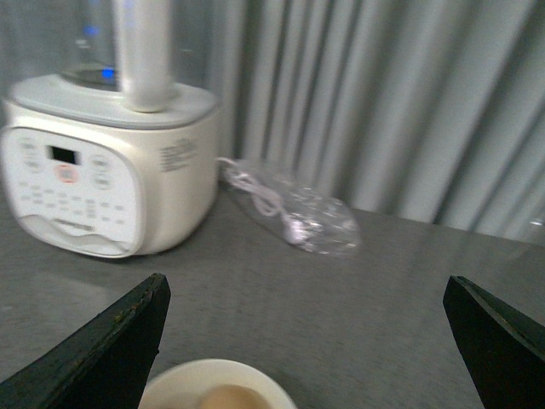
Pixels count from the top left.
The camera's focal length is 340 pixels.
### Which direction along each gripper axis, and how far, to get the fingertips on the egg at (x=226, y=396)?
Left by 4.1 centimeters / down by 15.9 centimeters / forward by 6.0 centimeters.

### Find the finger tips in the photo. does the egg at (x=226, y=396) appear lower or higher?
Lower.

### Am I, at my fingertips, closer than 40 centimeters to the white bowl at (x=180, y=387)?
Yep.

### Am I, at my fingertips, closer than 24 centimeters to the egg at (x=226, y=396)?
Yep.

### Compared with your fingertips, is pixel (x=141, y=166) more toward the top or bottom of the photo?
Top.

